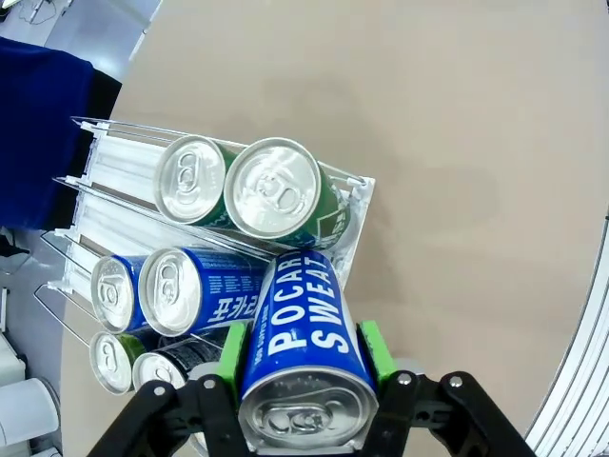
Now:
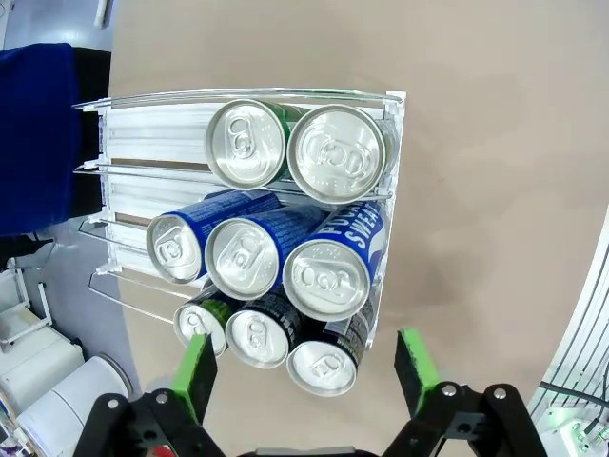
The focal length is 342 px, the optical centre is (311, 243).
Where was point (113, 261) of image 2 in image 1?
[66, 281]
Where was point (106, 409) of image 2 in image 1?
on the gripper
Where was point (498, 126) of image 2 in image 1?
[464, 226]
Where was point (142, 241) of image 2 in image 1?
[95, 269]
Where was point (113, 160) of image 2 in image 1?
[93, 184]
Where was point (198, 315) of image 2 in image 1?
[112, 345]
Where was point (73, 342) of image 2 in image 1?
[19, 357]
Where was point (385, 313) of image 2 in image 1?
hidden
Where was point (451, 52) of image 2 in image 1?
[429, 146]
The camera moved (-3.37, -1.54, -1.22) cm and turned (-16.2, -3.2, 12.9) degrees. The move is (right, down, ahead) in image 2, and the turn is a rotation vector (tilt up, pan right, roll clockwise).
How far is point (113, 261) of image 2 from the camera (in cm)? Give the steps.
In image 1: (66, 281)
Lens distortion: too large to triangulate
Depth by eye ≈ 44.1 cm
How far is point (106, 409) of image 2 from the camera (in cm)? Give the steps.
In image 1: it moves with the camera, so can't triangulate
Depth by eye ≈ 8.6 cm
